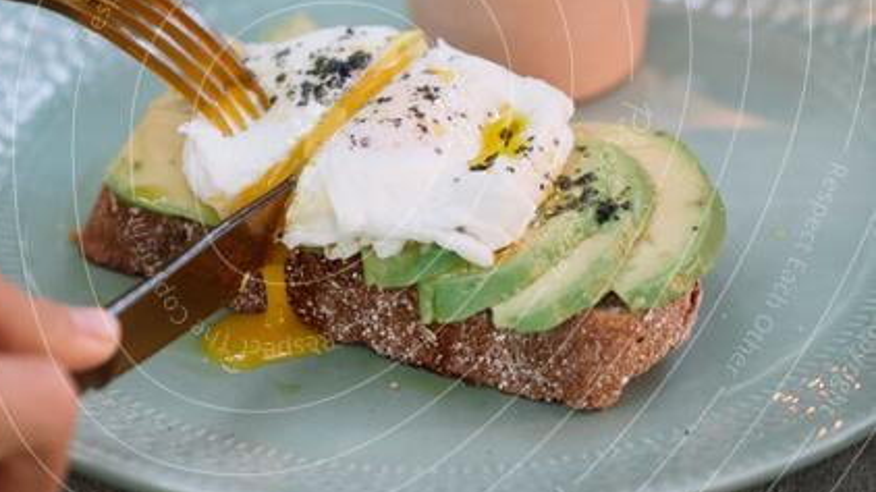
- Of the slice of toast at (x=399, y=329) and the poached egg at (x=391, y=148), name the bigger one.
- The slice of toast.
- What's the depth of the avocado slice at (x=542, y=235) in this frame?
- 61.9 centimetres.
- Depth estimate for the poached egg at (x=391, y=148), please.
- 62.6 centimetres.
